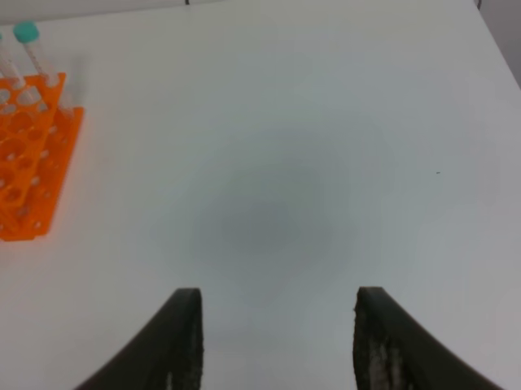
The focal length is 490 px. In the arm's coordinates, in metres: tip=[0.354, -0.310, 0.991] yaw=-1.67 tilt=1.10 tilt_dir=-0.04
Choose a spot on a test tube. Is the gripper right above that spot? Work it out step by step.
Test tube: at (26, 32)
Going straight down, the gripper lands: below the picture
Offset right in the picture ≈ -0.219 m
Offset up in the picture ≈ 0.352 m
Picture right, in the arm's axes = (cos(yaw), sin(yaw)) = (cos(-1.67), sin(-1.67)) = (-0.099, -0.995)
Picture up, in the arm's axes = (-sin(yaw), cos(yaw)) = (0.995, -0.099)
Move = offset right × picture right + offset up × picture up = -0.219 × (-0.099, -0.995) + 0.352 × (0.995, -0.099) = (0.372, 0.183) m
New position = tip + move = (0.354, -0.310) + (0.372, 0.183) = (0.726, -0.127) m
Length of the move = √(0.372² + 0.183²) = 0.415 m
Lined up (within 0.02 m)? 0.415 ≥ 0.02, so no
